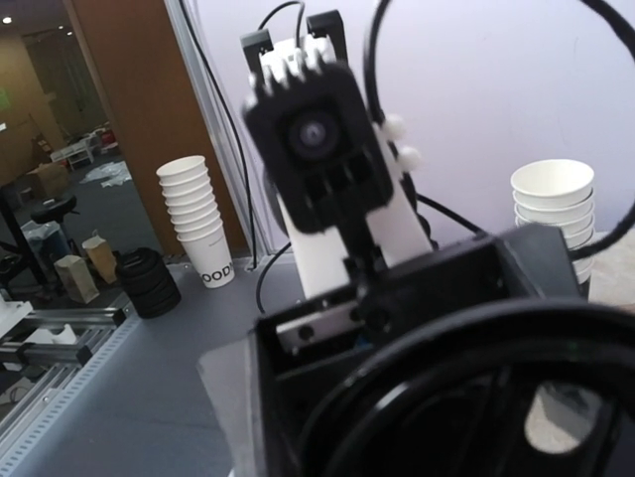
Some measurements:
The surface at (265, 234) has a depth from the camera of 100.5 centimetres.
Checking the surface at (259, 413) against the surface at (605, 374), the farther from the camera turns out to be the surface at (259, 413).
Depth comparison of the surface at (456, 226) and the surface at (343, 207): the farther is the surface at (456, 226).
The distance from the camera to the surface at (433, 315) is 16.5 centimetres.
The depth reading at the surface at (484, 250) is 16.1 centimetres.
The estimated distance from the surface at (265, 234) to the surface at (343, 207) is 85.0 centimetres.
